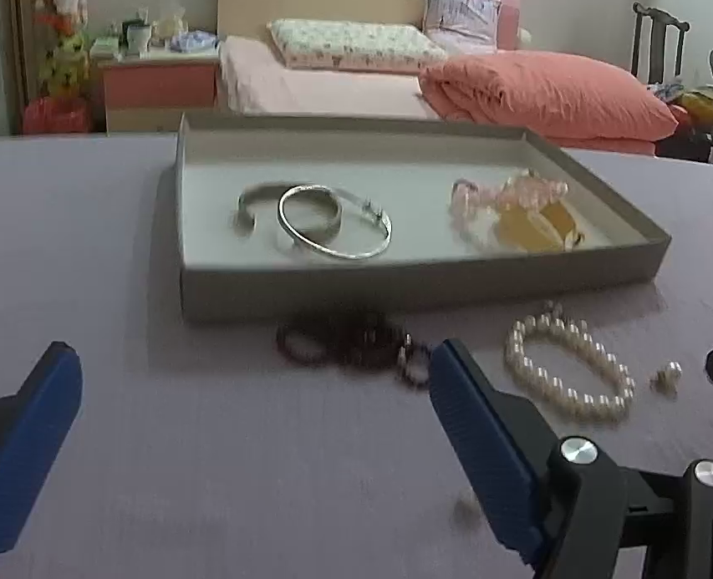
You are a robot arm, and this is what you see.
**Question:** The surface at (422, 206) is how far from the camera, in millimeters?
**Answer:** 374

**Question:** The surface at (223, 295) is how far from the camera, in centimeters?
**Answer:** 23.2

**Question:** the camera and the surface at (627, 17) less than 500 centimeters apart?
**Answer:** yes

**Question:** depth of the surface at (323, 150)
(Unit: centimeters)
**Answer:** 41.5

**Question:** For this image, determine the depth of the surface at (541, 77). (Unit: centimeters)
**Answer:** 126.1

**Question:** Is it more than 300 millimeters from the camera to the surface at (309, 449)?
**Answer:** no

